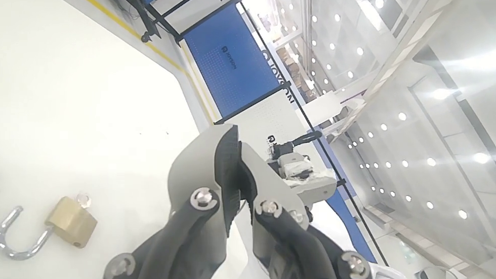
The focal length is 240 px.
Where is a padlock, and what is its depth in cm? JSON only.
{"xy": [70, 220], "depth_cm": 23.9}
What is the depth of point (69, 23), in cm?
39.2
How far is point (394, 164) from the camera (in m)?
7.479
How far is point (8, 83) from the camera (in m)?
0.246
